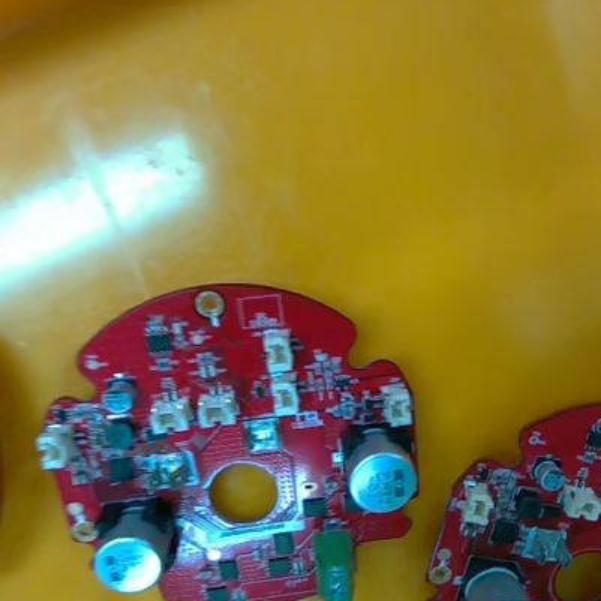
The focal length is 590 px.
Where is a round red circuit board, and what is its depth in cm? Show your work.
Pixel: (240, 466)
Edges: (39, 446), (414, 446)
Apparent size = 414 - 39 = 375 px
Actual size ≈ 9.0 cm
Distance from the camera = focal length × actual size / apparent size = 590 × 9.0 / 375 = 14.2 cm
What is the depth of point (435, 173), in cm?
14.8
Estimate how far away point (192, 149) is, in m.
0.142
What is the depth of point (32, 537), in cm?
15.7
